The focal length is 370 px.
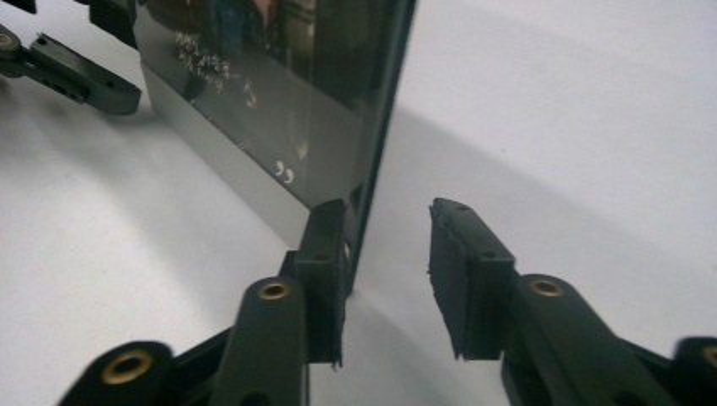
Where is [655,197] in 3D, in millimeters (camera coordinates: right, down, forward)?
(134, -3, 164)

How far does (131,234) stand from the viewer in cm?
15.4

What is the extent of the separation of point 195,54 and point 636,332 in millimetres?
194

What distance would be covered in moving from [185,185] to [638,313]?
0.192 metres

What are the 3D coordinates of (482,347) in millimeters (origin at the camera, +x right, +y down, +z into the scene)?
(25, 30, 75)

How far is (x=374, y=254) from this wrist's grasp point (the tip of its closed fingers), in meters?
0.038

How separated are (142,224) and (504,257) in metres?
0.149

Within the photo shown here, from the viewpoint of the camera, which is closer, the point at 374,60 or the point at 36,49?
the point at 374,60

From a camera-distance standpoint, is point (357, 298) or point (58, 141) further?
point (58, 141)

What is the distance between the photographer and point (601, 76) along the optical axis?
0.220 metres

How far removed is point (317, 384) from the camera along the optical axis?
0.118m

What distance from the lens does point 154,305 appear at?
13.5 cm

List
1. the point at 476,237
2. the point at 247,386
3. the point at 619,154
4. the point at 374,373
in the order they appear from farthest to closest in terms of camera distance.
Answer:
the point at 619,154 > the point at 374,373 > the point at 476,237 > the point at 247,386

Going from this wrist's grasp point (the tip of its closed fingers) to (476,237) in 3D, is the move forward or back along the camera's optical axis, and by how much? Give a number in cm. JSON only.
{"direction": "back", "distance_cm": 3.5}

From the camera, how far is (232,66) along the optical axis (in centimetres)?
13.0

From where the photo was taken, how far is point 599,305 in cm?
13.4

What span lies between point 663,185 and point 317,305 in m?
0.180

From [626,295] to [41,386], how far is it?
205mm

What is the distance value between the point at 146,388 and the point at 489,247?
0.203ft

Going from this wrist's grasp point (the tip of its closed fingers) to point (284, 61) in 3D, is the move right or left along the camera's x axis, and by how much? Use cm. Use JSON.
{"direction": "left", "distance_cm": 3.1}

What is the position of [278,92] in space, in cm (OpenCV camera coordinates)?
(-2.6, -3.5, 11.8)

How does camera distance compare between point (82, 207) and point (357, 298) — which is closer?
point (357, 298)

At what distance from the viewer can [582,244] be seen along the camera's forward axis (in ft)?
0.490

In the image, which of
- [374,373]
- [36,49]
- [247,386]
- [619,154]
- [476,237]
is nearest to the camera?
[247,386]

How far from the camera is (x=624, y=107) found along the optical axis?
0.202m

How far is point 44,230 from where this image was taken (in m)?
0.156

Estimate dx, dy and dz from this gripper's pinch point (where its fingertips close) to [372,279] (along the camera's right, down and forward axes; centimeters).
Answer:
(-0.3, 2.3, 2.8)
